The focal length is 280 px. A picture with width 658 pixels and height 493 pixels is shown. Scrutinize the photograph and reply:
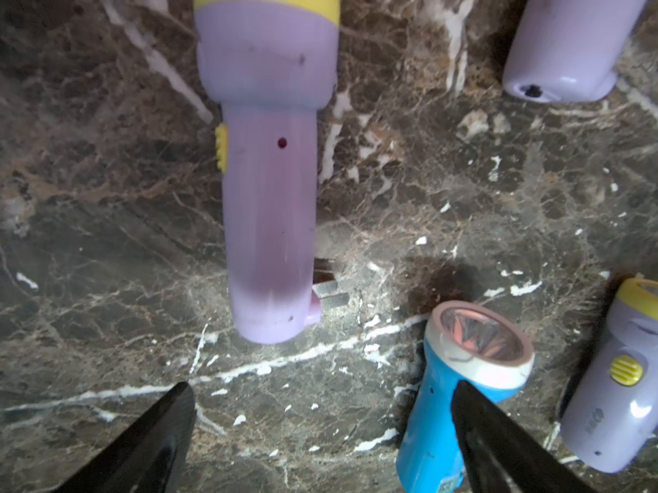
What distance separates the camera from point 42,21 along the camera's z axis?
95mm

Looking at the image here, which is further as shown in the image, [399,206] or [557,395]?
[557,395]

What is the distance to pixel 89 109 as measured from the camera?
0.346ft

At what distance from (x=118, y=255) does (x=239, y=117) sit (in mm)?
89

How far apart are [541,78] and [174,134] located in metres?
0.149

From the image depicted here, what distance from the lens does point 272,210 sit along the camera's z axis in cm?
9.7

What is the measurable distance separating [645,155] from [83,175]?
288mm

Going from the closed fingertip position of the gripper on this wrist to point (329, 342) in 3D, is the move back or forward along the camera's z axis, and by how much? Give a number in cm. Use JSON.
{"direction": "forward", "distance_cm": 6.5}

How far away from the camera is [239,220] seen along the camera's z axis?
0.099 meters

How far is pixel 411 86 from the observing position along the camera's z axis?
0.412 feet

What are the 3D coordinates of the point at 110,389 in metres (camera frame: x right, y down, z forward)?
(-0.116, 0.071, 0.145)

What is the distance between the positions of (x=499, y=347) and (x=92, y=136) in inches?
7.94

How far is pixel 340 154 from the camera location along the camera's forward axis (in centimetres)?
13.0

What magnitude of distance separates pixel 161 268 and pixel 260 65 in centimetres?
9.9

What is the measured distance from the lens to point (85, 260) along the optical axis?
0.403 ft

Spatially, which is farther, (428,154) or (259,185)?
(428,154)

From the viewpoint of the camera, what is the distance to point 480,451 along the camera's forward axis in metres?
0.085

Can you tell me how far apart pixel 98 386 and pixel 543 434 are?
0.309 m

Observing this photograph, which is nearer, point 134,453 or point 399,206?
point 134,453

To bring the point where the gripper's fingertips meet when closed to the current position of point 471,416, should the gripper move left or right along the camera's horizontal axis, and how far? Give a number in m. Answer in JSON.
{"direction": "right", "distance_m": 0.046}

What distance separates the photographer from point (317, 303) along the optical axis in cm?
12.5

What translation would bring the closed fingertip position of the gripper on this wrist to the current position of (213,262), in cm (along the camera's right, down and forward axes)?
(-5.4, -4.1, 3.8)

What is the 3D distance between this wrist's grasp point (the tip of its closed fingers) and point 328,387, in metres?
0.082

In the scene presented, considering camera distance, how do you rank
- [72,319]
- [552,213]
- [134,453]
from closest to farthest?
[134,453]
[72,319]
[552,213]

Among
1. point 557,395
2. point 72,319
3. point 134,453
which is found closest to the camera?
point 134,453

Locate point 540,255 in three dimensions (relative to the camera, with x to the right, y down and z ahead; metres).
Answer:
(0.126, 0.005, 0.170)

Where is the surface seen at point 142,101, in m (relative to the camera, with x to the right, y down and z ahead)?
(-0.076, -0.055, 0.108)
